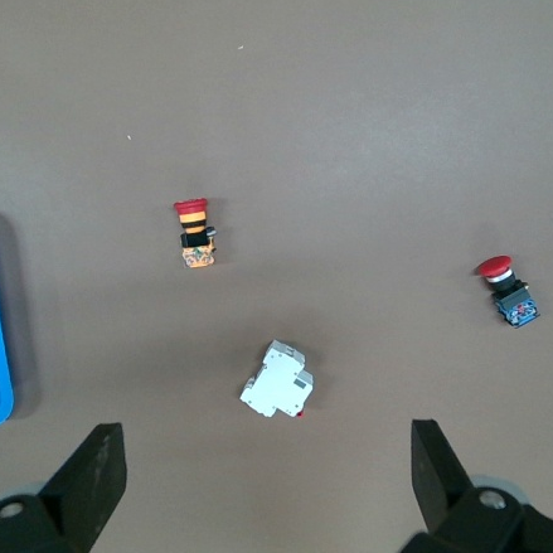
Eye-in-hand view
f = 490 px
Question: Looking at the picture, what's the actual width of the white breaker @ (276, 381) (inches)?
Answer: 2.6 inches.

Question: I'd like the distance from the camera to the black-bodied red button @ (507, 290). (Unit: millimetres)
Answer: 550 millimetres.

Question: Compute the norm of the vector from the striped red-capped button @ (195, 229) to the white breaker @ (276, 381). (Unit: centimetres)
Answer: 19.7 centimetres.

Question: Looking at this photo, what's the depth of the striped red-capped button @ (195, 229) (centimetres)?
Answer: 55.4 centimetres.

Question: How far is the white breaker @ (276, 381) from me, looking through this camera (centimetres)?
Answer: 56.3 centimetres.

